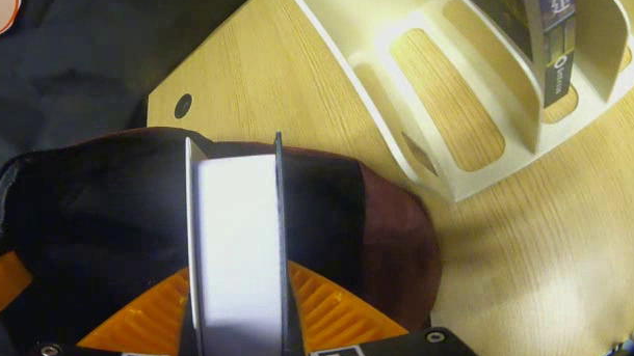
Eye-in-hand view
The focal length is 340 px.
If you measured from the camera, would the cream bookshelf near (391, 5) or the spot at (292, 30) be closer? The cream bookshelf near (391, 5)
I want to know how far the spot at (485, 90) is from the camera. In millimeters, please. 282 millimeters
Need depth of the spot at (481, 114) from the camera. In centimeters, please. 28.4 centimeters
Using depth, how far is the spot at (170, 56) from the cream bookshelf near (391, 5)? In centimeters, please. 44.5 centimeters
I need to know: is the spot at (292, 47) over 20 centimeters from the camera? Yes
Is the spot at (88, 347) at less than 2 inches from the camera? No
